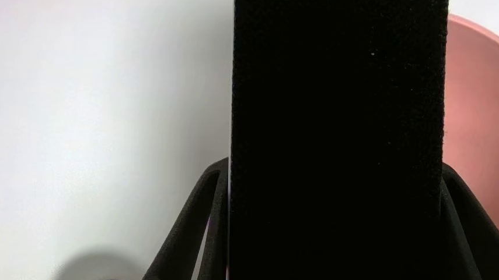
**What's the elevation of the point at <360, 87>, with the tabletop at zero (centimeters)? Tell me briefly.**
Its height is 15 cm.

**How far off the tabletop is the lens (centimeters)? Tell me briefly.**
It's 24 cm up.

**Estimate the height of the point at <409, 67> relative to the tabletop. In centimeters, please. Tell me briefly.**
It's 15 cm up.

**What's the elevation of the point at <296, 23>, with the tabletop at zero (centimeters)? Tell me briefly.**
It's 15 cm up.

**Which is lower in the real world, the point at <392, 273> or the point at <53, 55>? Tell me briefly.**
It's the point at <53, 55>.

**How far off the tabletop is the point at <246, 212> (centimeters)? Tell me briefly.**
It's 15 cm up.

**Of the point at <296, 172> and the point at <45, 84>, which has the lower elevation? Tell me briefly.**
It's the point at <45, 84>.

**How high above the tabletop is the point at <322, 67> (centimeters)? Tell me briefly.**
Its height is 15 cm.

